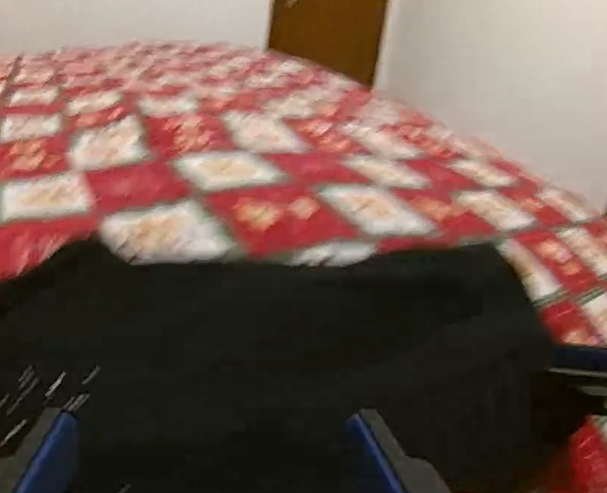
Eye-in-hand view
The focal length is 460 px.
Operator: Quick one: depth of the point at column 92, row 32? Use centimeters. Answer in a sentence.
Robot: In this image, the depth of the point at column 92, row 32 is roughly 196.3 cm.
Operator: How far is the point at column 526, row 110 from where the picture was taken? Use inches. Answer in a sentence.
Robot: The depth of the point at column 526, row 110 is 85.3 in.
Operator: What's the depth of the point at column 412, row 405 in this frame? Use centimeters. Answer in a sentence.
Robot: The range from the camera to the point at column 412, row 405 is 17.7 cm.
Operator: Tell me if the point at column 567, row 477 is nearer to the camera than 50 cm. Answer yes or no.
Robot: yes
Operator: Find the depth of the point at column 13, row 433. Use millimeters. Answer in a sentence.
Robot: Along the camera's viewing axis, the point at column 13, row 433 is 123 mm out.
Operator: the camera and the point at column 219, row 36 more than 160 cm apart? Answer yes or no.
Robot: yes
